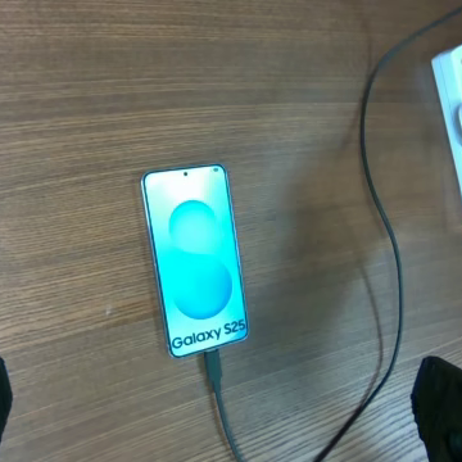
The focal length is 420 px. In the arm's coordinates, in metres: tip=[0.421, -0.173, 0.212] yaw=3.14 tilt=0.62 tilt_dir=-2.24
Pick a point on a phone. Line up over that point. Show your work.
Phone: pixel (186, 198)
Where the gripper would land: (88, 283)
Gap right in the image ≈ 0.073 m
Gap up in the image ≈ 0.065 m
Image right, in the arm's axes = (cos(yaw), sin(yaw)) = (cos(3.14), sin(3.14)) = (-1.000, 0.002)
Image up, in the arm's axes = (-sin(yaw), cos(yaw)) = (-0.002, -1.000)
Move = gap right · image right + gap up · image up = 0.073 · (-1.000, 0.002) + 0.065 · (-0.002, -1.000) = (-0.073, -0.065) m
Target = tip + move = (0.421, -0.173) + (-0.073, -0.065) = (0.348, -0.238) m
Length of the move = √((-0.073)² + (-0.065)²) = 0.098 m
Lined up to begin with (within 0.02 m)? 0.098 ≥ 0.02, so no
